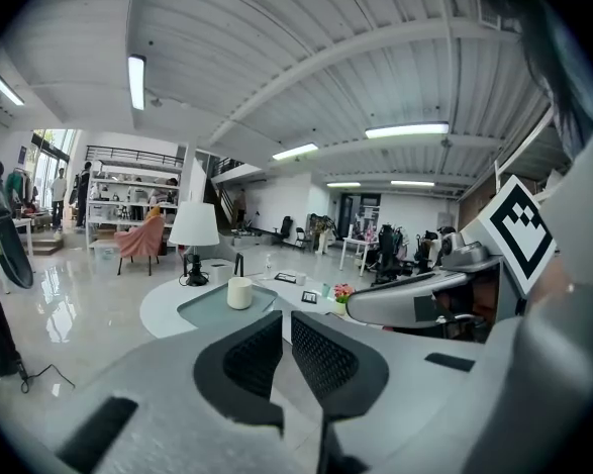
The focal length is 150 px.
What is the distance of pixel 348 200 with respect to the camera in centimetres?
574.6

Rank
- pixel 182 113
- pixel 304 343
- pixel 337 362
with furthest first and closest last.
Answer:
pixel 182 113, pixel 304 343, pixel 337 362

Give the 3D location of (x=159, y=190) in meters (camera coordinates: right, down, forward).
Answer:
(-2.943, -1.014, 2.515)

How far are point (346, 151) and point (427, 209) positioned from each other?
3.843 metres

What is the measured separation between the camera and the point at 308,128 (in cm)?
270.9

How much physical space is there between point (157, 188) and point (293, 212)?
13.264ft

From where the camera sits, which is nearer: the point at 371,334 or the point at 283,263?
the point at 371,334

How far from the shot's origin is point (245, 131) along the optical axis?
2910mm

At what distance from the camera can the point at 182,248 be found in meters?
3.183

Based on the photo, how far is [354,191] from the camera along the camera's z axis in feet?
18.380

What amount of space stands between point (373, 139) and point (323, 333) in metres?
3.658

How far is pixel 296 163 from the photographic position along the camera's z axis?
4.582 metres

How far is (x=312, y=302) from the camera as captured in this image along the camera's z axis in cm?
104.8

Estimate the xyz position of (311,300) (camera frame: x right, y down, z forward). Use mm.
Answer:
(113, 464, 1064)

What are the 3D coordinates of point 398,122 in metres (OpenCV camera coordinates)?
(1.738, -1.917, 1.965)

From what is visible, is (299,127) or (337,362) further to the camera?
(299,127)

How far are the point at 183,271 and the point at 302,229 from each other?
147.45 inches

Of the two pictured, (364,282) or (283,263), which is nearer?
(364,282)

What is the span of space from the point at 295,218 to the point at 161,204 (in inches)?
154.96

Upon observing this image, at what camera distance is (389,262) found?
237.1 centimetres

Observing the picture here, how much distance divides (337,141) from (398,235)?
2.421m

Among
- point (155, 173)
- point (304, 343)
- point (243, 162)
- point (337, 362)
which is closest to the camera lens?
point (337, 362)

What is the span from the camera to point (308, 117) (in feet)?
7.663
